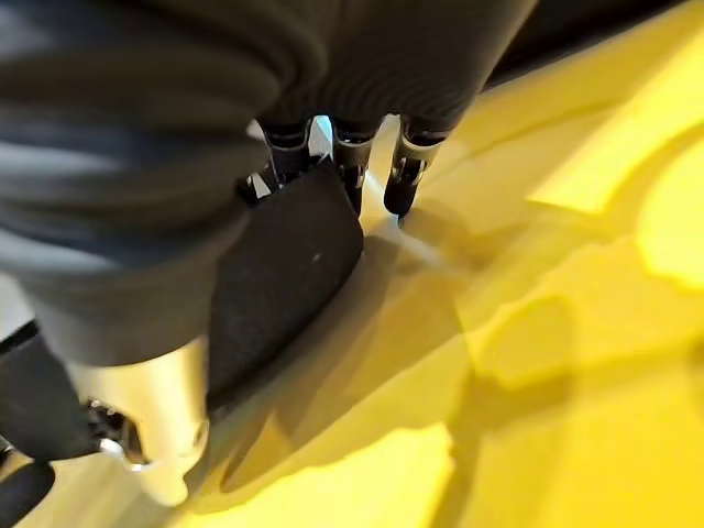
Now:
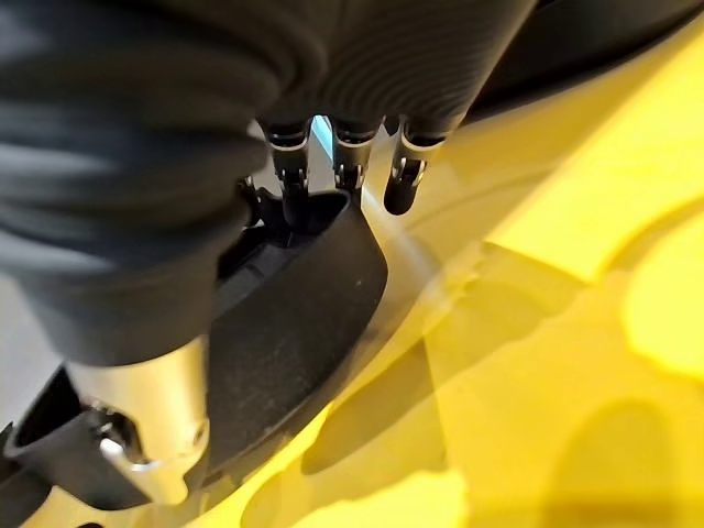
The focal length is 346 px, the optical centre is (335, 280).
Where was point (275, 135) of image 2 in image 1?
on the gripper
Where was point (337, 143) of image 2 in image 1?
on the gripper
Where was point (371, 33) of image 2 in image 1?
on the gripper
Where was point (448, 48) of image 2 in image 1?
on the gripper
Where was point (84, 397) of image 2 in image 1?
on the gripper
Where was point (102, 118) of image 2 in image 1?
on the gripper
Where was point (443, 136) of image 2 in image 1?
on the gripper
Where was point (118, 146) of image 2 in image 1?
on the gripper
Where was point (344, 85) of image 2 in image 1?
on the gripper
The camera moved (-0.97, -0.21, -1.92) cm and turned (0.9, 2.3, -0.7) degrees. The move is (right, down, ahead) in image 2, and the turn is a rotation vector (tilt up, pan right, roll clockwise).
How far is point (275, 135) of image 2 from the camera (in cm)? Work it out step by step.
In image 1: it moves with the camera, so can't triangulate
Depth by eye ≈ 13.1 cm
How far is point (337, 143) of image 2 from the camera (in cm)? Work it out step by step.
In image 1: it moves with the camera, so can't triangulate
Depth by eye ≈ 14.1 cm
